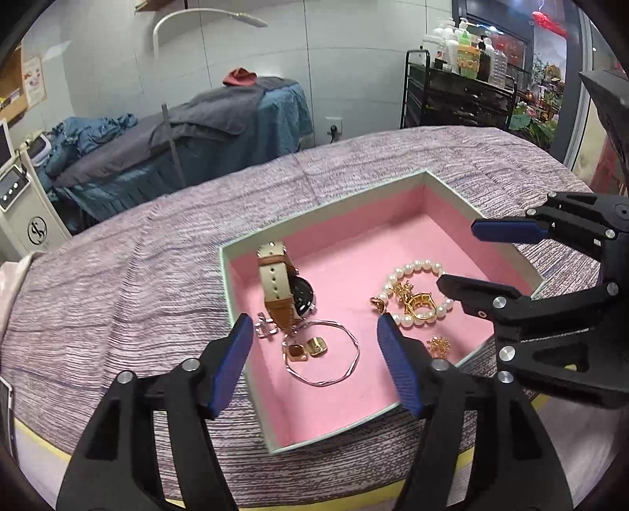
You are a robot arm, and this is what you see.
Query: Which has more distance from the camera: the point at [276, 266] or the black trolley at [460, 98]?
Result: The black trolley at [460, 98].
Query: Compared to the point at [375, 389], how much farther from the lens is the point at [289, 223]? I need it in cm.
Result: About 4.9cm.
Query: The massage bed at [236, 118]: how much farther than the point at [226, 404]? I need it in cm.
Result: About 54.4cm.
